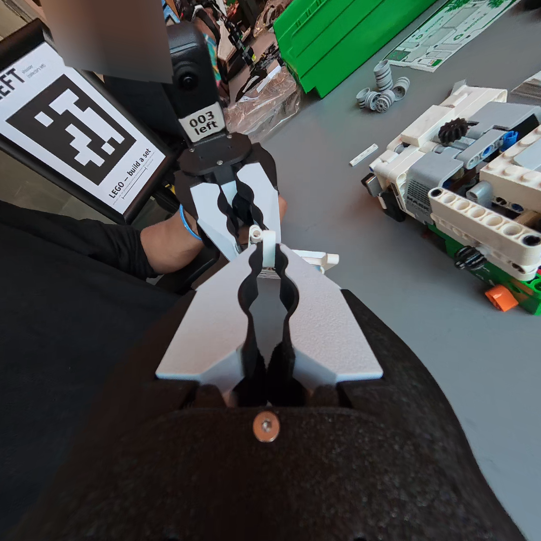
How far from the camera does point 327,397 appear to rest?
5.8 centimetres

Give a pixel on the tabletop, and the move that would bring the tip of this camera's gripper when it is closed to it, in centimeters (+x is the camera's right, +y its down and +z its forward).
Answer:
(414,304), offset (10.5, 4.0, 1.2)

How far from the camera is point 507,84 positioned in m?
0.199

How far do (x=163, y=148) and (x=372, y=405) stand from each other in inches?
27.77

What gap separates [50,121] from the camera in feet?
1.414

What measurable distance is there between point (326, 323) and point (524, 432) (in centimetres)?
12.3

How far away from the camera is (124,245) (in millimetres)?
398

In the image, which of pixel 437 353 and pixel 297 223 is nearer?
pixel 437 353

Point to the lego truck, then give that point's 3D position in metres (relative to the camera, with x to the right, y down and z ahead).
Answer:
(468, 181), at (0.118, -0.053, 0.136)

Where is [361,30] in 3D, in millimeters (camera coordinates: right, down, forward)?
(133, -351, 333)

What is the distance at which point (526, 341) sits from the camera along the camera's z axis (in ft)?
0.404

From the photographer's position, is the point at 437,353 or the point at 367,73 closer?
the point at 437,353

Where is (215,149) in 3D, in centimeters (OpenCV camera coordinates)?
(-5.3, -11.9, 22.2)

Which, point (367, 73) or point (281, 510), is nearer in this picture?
point (281, 510)

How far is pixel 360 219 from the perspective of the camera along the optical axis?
0.749 ft

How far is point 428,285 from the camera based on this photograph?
16.4 cm

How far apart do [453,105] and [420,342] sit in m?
0.155

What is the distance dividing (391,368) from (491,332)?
0.383ft

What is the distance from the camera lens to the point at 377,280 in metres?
0.189
